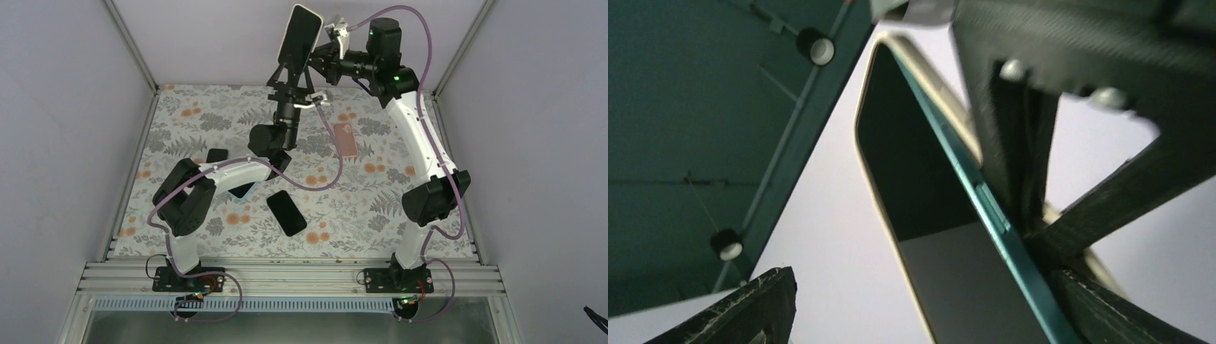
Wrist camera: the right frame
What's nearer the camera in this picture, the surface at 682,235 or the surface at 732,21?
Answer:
The surface at 732,21.
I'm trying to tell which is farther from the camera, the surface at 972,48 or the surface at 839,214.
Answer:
The surface at 839,214.
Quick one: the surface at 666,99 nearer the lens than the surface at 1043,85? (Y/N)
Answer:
N.
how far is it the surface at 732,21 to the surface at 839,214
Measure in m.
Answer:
1.695 meters.
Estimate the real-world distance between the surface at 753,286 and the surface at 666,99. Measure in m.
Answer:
2.171 meters.
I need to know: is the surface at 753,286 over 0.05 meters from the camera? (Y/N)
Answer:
Y.
